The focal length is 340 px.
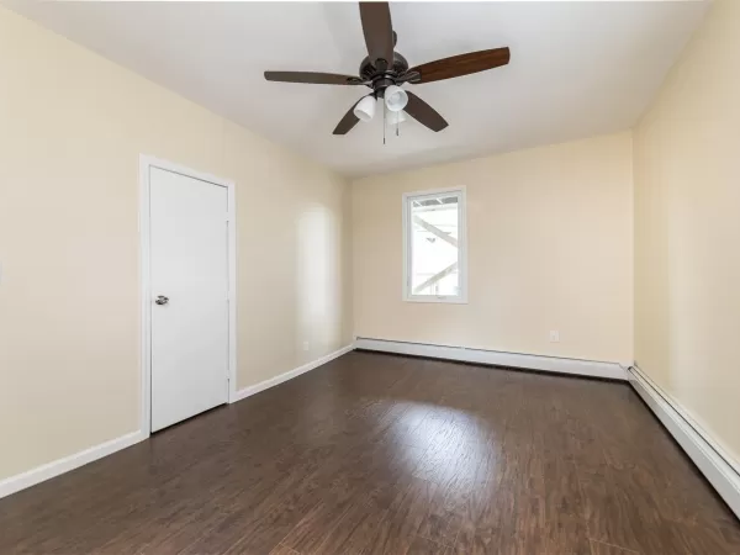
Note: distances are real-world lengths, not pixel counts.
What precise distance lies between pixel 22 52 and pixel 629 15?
3.37m

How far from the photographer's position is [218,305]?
3.02 m

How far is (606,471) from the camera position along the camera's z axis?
195 centimetres

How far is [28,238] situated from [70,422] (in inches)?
43.8

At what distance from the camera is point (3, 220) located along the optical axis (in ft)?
5.89

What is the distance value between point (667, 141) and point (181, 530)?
3.89 m

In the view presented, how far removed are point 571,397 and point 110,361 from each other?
3.77 m

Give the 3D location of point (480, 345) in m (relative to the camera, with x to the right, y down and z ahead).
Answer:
(1.41, 0.87, 4.27)

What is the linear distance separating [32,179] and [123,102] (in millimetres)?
798

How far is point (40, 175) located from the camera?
6.34 feet

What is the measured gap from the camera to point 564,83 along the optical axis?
2.52m

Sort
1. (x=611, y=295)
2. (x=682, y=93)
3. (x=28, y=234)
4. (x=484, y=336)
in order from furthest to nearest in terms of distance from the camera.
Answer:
1. (x=484, y=336)
2. (x=611, y=295)
3. (x=682, y=93)
4. (x=28, y=234)

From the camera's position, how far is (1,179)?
5.88ft

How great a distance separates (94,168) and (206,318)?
1.34 m

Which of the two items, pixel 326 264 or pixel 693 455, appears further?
pixel 326 264

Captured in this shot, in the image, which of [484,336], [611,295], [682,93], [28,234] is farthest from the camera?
[484,336]

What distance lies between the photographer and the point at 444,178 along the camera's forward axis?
14.7 ft

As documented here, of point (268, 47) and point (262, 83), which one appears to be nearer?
point (268, 47)

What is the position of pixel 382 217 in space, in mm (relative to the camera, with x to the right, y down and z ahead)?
(194, -881, 4929)

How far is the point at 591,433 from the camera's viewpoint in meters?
2.42

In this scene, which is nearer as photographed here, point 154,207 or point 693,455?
point 693,455

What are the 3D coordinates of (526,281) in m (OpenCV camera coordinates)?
(1.87, 0.05, 4.01)

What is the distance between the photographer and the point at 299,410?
9.54 feet
